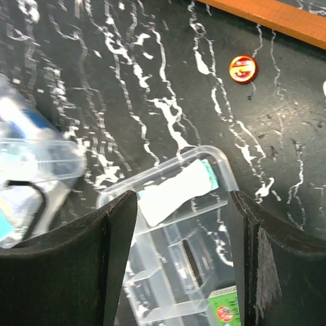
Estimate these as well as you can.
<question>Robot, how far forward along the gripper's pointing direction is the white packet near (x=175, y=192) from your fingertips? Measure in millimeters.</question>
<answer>79 mm or so.</answer>
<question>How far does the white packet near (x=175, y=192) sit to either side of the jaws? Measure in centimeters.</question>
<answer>Roughly 1.3 cm left for the white packet near (x=175, y=192).</answer>
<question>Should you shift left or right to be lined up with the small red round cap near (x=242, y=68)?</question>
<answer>right</answer>
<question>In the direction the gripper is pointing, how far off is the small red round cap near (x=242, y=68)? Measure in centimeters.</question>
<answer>14.3 cm in the pointing direction.</answer>
